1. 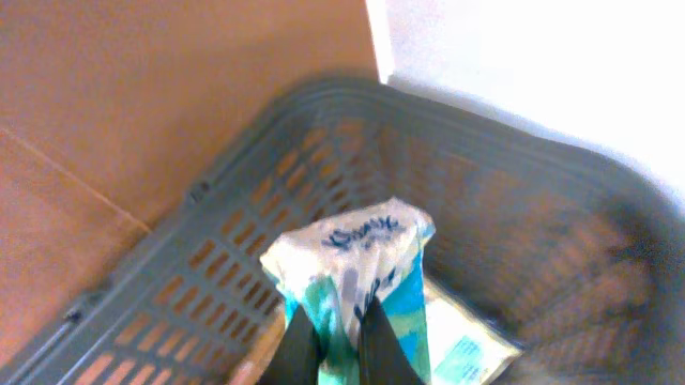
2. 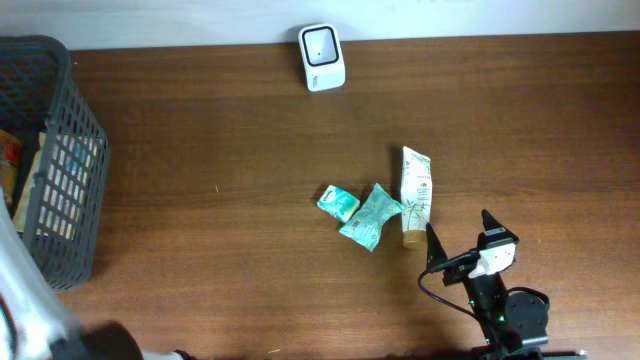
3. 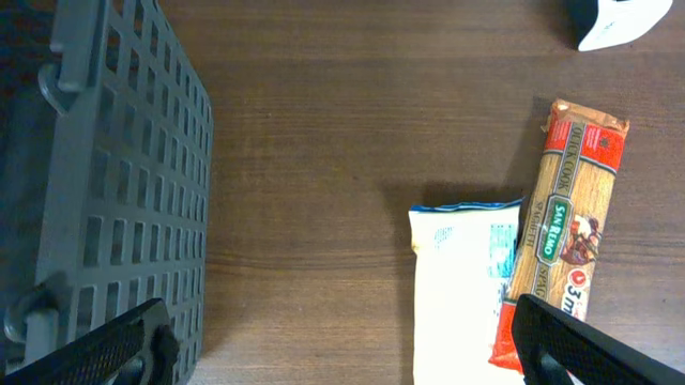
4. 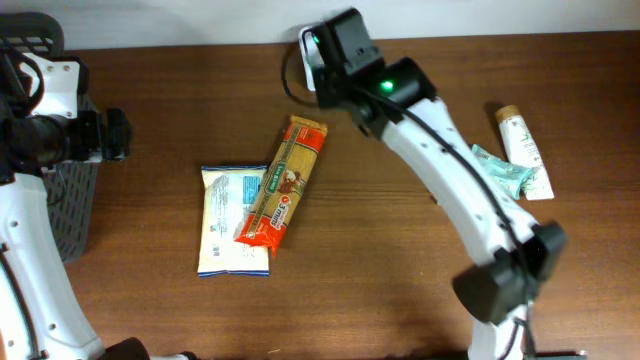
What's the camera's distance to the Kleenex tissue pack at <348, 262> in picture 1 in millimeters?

It's roughly 83 mm from the lens.

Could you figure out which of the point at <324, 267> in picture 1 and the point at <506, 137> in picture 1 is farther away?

Probably the point at <506, 137> in picture 1.

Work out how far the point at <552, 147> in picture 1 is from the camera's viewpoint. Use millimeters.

Roughly 217 mm from the viewpoint.

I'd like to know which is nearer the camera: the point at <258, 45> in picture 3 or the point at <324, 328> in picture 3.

the point at <324, 328> in picture 3

